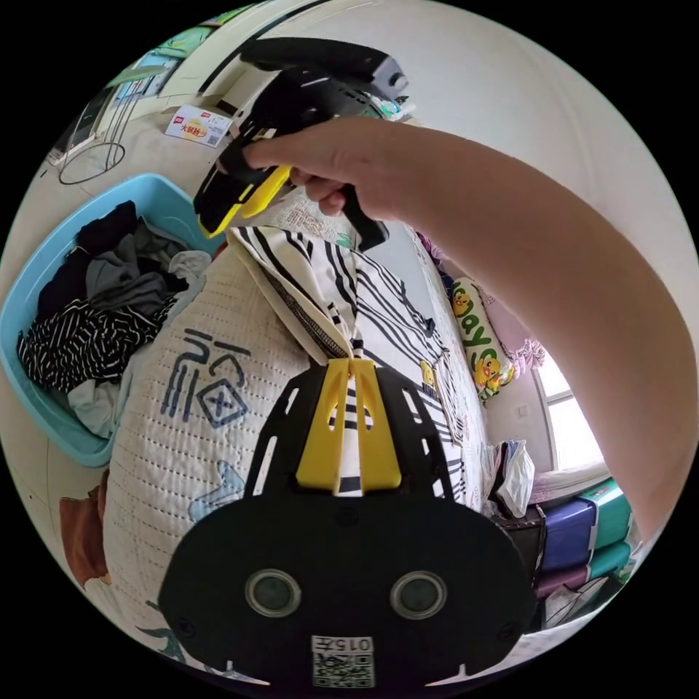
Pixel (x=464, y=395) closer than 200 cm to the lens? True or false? True
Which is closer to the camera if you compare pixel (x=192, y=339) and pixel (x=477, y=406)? Pixel (x=192, y=339)
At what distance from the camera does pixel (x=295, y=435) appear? 7.5 cm
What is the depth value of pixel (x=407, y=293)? 55.0 cm
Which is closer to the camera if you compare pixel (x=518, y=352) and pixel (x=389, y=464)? Pixel (x=389, y=464)
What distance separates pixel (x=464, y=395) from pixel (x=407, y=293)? 59.6 cm
